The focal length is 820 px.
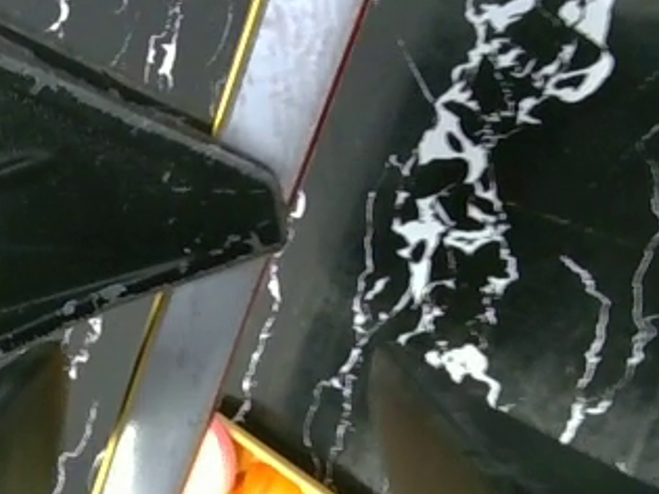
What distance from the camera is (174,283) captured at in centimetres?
11.7

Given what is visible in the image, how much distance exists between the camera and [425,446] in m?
0.107

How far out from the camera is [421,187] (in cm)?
32.2

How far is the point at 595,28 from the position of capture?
292 mm

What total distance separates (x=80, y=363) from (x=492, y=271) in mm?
226

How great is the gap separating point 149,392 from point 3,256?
3.8 cm

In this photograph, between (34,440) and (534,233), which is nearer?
(34,440)

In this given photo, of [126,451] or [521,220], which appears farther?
[521,220]

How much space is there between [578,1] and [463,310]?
115 mm

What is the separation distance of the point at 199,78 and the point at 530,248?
0.177 meters

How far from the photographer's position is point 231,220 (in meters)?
0.115

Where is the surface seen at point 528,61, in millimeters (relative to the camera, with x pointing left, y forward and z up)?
(-70, 303, 66)

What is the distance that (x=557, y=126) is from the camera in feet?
0.971

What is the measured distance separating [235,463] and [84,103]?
26.0cm

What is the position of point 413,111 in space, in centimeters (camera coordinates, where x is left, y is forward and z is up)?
(-3.2, 32.6, 5.2)

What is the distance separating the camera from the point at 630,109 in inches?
11.18

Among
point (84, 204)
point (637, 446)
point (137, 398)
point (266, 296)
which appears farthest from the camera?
point (266, 296)

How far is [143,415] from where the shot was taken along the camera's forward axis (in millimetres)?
134

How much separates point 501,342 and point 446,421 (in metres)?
0.201

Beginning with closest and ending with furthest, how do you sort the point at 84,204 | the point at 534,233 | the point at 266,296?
1. the point at 84,204
2. the point at 534,233
3. the point at 266,296

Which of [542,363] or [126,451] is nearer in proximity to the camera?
[126,451]

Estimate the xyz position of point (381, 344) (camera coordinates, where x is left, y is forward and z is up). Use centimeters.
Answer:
(-2.0, 32.6, -3.8)

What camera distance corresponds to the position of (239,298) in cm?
12.9
